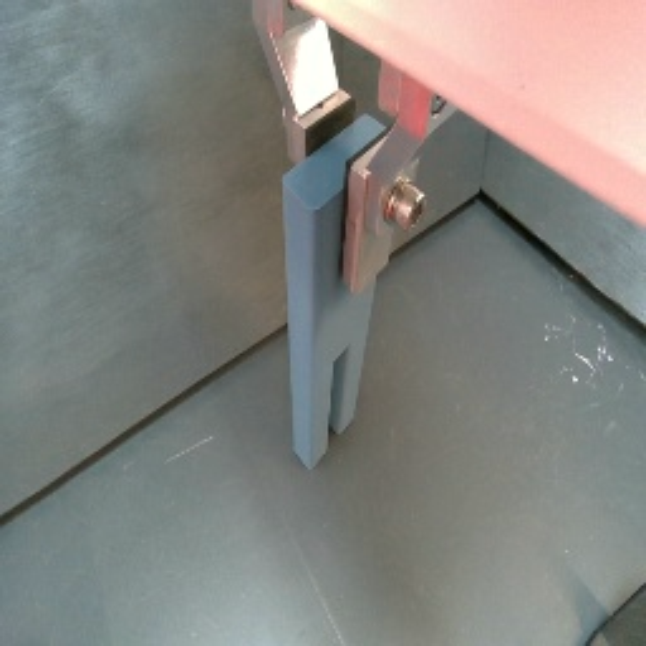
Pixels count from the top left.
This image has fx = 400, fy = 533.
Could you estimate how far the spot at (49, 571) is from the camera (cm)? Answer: 21.1 cm
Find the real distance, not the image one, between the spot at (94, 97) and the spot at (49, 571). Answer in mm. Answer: 200 mm
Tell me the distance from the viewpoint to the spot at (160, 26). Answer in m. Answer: 0.238 m
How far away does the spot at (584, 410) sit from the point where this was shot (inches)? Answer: 9.6 in
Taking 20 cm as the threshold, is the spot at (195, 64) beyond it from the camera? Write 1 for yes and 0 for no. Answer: 1
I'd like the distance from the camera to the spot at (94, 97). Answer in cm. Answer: 22.6 cm
